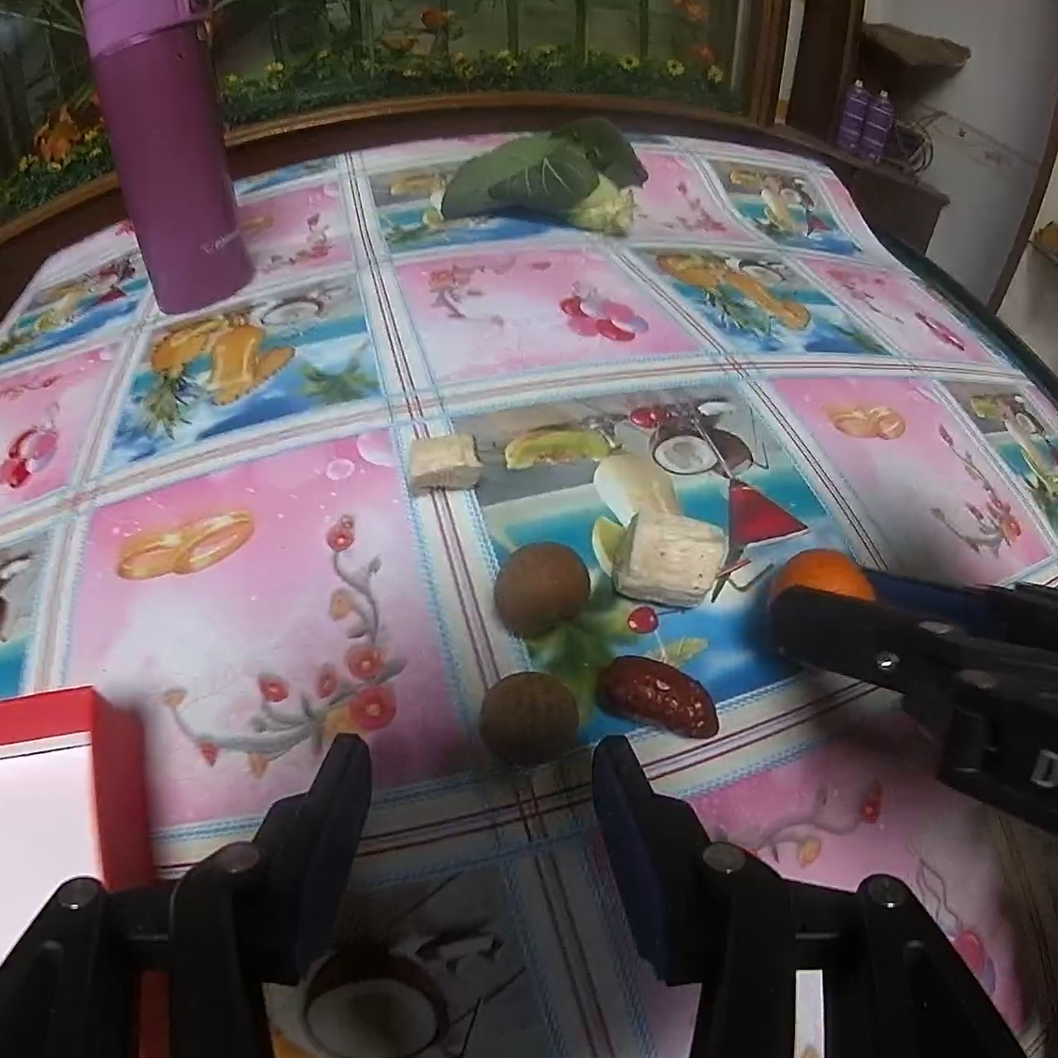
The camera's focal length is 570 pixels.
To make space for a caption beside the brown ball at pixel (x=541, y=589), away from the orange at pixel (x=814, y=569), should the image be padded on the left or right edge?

left

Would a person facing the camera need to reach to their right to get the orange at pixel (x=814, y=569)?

no

